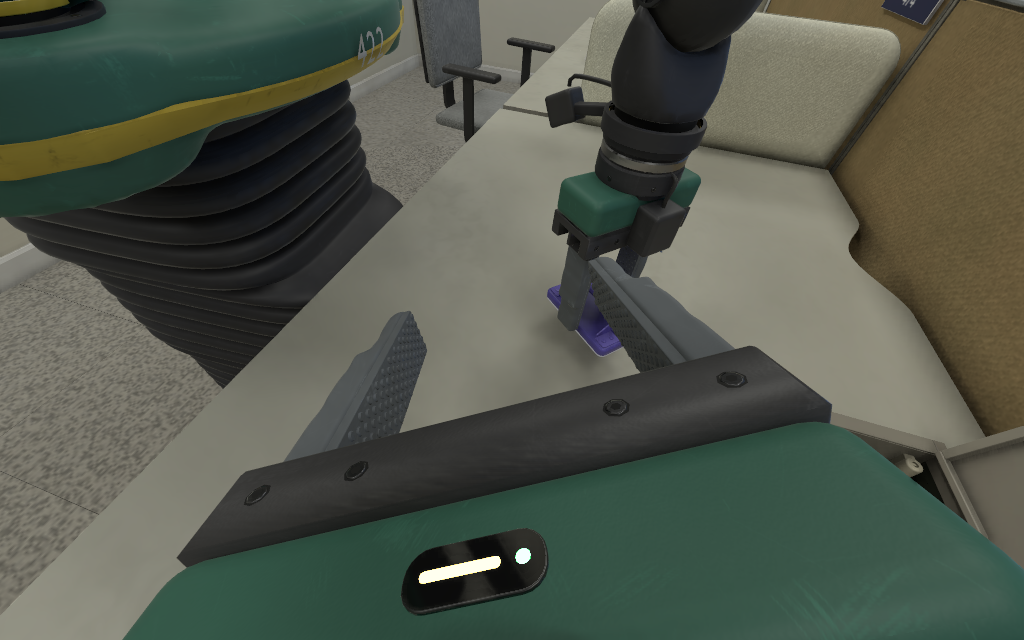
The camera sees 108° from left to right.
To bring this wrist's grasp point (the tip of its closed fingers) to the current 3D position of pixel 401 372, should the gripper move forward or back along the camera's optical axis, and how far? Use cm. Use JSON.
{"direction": "back", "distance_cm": 3.2}

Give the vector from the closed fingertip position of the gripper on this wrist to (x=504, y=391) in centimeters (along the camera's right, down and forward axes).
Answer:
(-0.4, 8.0, 20.0)

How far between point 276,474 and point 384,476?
27mm

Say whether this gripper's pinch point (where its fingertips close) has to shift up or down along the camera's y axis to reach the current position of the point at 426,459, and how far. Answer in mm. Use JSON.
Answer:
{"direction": "down", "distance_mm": 32}

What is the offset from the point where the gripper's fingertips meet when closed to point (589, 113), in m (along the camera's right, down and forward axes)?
(0.063, -0.152, 0.100)

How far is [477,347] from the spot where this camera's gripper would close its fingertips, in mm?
241

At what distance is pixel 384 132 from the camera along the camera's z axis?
2.54 metres

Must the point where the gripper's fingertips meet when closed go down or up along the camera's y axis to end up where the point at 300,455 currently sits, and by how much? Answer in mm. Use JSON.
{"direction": "down", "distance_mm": 42}

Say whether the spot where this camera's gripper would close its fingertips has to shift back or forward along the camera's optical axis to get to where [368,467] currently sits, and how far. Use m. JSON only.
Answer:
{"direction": "back", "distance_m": 0.114}

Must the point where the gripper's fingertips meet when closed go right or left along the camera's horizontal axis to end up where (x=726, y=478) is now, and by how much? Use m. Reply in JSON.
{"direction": "right", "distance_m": 0.032}

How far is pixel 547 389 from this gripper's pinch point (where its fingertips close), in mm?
223

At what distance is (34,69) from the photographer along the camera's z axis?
7.67 inches

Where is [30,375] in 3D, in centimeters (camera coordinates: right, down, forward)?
(-151.4, 17.4, 117.1)

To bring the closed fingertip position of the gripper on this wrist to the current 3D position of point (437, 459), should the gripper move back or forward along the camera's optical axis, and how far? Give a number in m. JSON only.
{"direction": "back", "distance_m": 0.118}

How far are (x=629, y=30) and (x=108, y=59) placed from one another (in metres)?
0.30

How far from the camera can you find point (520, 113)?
0.91 metres

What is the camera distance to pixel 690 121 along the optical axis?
0.778 feet

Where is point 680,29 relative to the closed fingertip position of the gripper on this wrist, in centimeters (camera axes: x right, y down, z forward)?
(9.5, -15.0, 1.5)

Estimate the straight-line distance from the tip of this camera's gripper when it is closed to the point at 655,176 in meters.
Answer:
0.16

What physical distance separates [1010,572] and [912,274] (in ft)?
2.42
